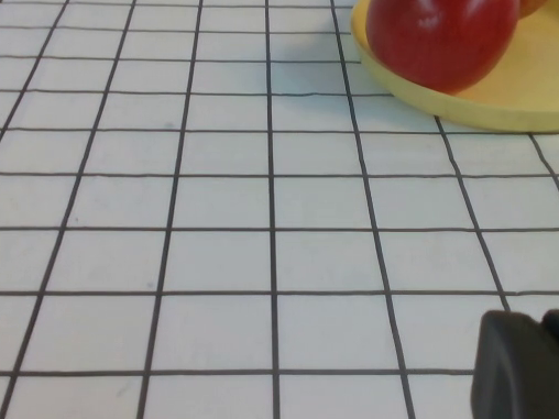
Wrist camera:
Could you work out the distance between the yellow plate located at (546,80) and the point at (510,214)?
Close to 127 millimeters.

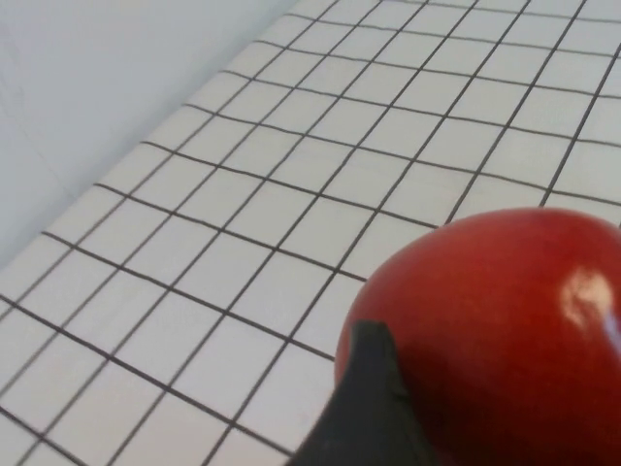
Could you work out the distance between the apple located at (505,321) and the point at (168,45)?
Close to 416 millimeters.

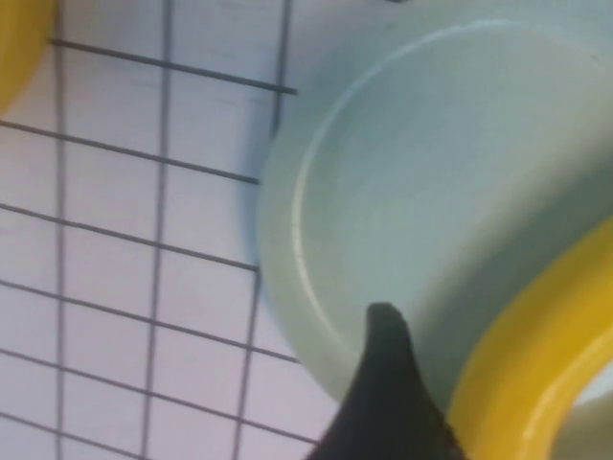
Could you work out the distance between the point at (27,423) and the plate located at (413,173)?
Close to 243 millimeters.

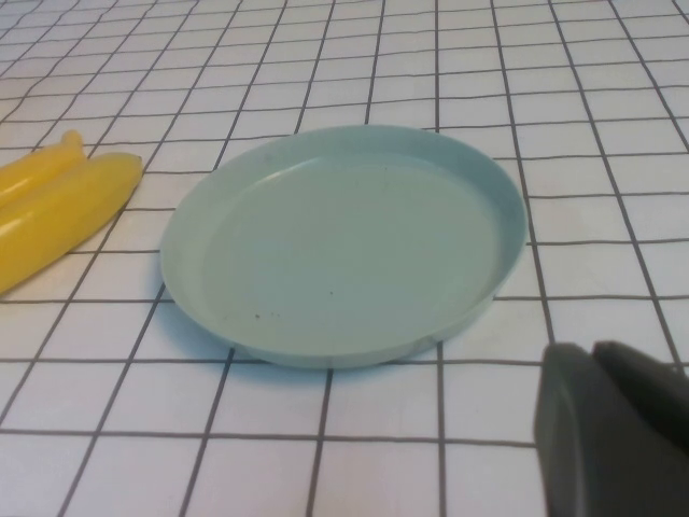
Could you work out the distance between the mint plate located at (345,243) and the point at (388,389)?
Close to 100 millimeters.

